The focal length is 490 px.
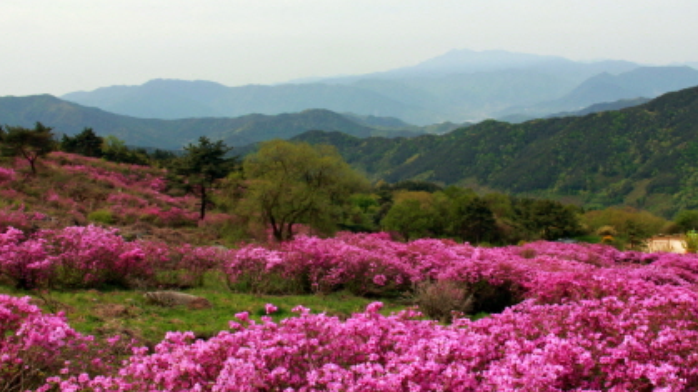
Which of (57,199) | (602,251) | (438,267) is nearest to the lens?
(438,267)

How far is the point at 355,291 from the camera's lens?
13.0m

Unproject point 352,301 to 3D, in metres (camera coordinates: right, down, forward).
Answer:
(0.12, 2.54, 11.90)

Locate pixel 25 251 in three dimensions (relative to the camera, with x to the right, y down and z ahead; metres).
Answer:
(-6.42, 1.11, 10.56)

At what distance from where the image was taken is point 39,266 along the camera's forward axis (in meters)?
10.1

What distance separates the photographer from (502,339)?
208 inches

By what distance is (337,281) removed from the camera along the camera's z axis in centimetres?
1271

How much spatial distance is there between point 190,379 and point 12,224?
14.1 m

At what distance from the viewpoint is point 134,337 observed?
24.6 ft

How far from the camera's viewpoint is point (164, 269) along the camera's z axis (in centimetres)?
1384

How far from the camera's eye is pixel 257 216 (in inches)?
960

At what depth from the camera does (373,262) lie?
41.9 ft

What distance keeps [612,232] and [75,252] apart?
46.9m

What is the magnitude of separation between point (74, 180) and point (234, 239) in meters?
12.3

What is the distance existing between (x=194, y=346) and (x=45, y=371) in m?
1.54

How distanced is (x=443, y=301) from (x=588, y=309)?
418 centimetres

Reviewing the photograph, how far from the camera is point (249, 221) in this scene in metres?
25.0

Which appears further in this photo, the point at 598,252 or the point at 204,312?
the point at 598,252

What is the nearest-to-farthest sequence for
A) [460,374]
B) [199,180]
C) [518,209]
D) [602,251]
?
[460,374]
[602,251]
[199,180]
[518,209]

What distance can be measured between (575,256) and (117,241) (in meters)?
14.5

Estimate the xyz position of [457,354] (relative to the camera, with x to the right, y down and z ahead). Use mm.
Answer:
(1043, 1513, 4609)

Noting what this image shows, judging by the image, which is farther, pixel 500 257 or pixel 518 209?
pixel 518 209

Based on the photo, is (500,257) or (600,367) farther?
(500,257)
